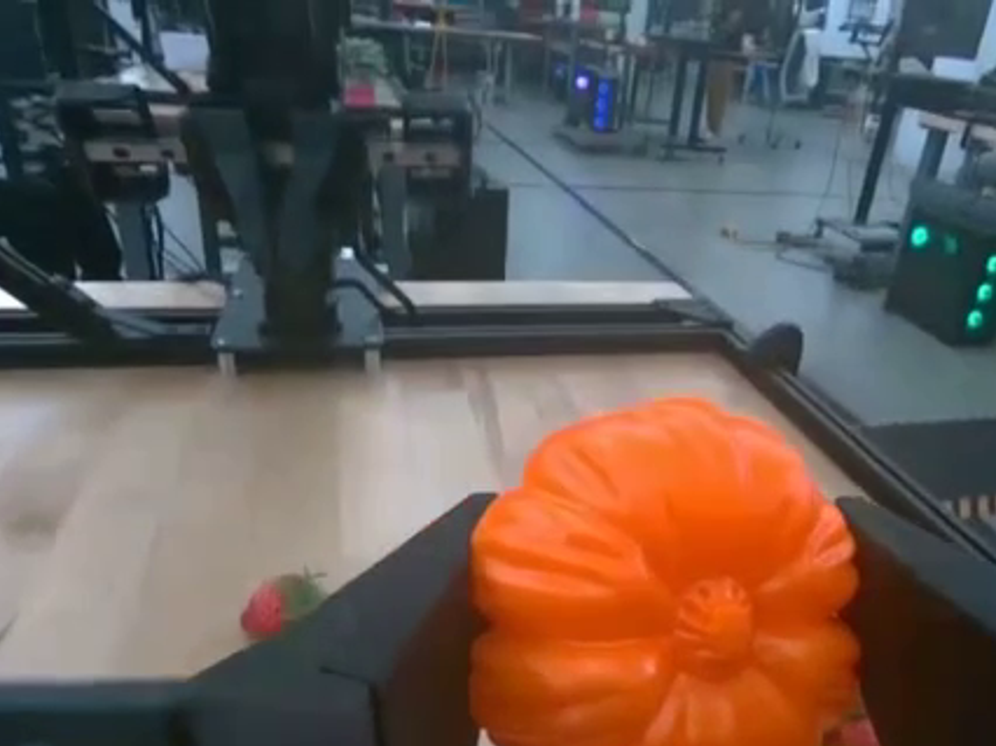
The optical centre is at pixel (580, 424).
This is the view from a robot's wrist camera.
**Report x, y, z in inches for the orange pumpkin, relative to the camera, with axes x right, y down, z forward.**
(0.4, 0.7, 3.3)

